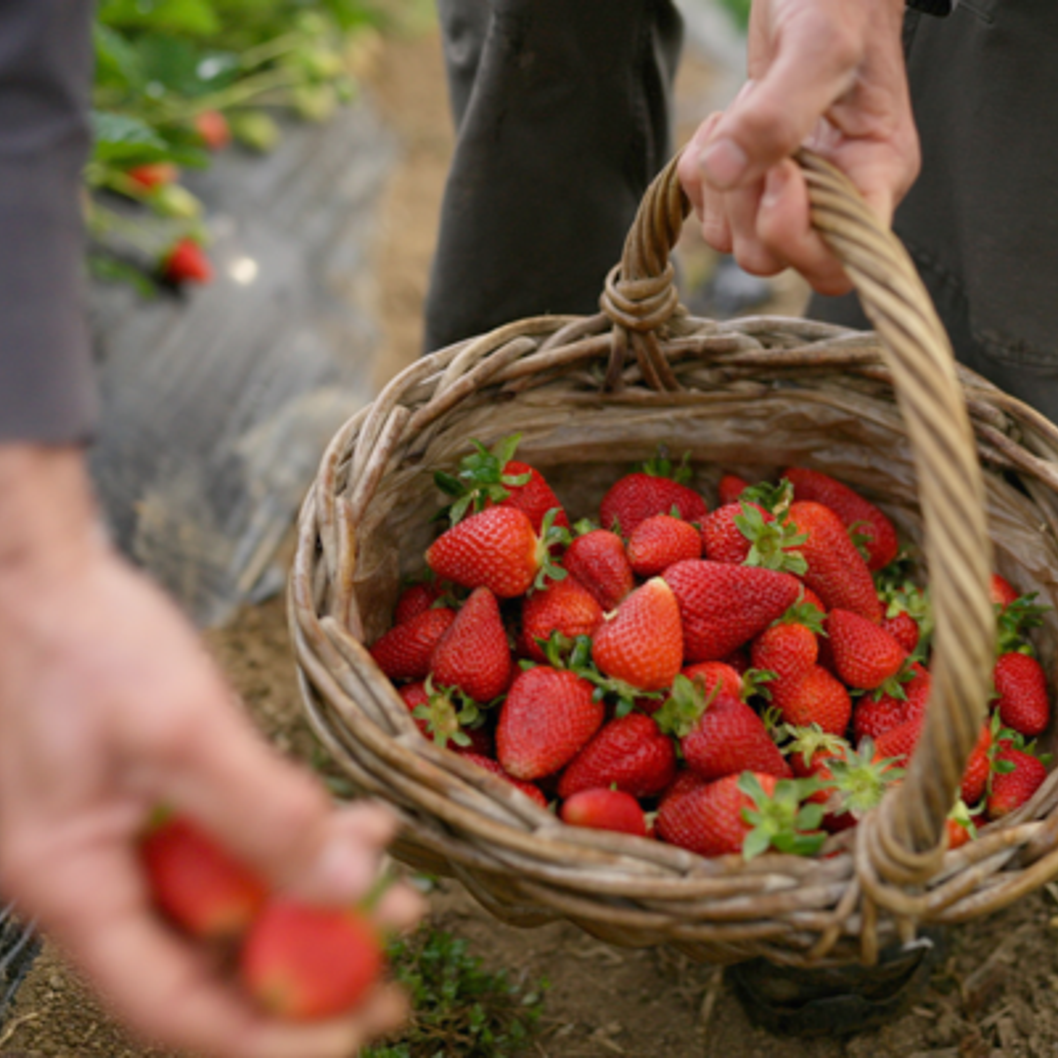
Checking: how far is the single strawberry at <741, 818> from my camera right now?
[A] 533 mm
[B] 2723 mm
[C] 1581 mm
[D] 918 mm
[A] 533 mm

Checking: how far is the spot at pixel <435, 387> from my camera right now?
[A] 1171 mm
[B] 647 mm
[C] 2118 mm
[B] 647 mm

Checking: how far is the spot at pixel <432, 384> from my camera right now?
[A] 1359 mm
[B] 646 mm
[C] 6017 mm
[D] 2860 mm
[B] 646 mm

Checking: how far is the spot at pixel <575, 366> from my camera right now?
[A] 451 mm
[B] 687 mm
[B] 687 mm

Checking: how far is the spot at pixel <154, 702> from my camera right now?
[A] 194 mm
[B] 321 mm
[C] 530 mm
[B] 321 mm

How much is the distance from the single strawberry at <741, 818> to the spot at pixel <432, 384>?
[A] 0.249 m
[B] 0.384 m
[A] 0.249 m

